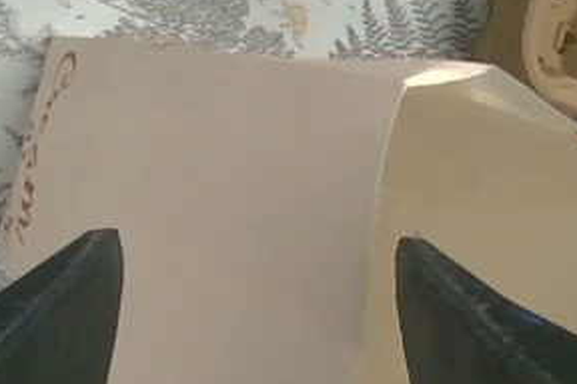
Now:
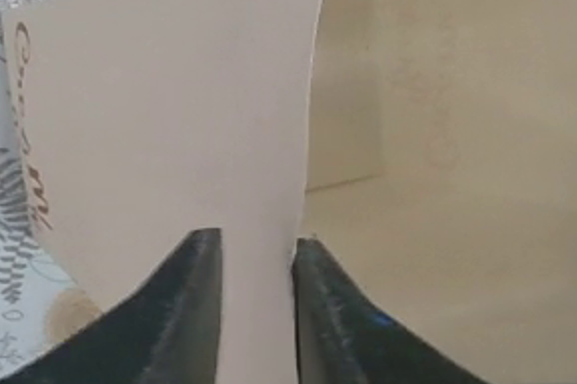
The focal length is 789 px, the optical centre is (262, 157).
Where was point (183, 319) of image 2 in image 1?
on the gripper
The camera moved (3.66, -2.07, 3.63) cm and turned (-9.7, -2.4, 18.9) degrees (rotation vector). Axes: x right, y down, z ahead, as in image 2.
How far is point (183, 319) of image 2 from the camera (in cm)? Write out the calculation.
Same point in image 1: it moves with the camera, so can't triangulate
Estimated depth ≈ 9.9 cm
